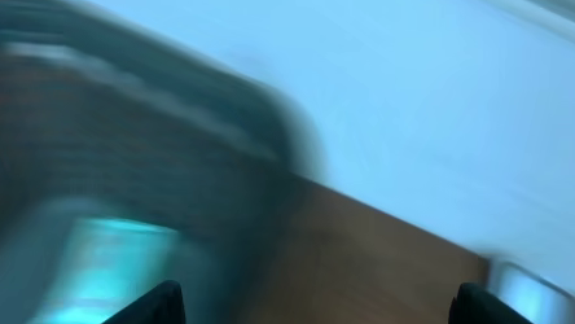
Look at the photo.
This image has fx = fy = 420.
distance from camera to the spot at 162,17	20.8 inches.
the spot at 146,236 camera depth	20.1 inches.
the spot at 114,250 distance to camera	19.4 inches.
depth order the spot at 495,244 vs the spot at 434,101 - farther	The spot at 495,244.
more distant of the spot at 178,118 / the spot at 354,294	The spot at 354,294.
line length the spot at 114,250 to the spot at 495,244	19.6 inches.
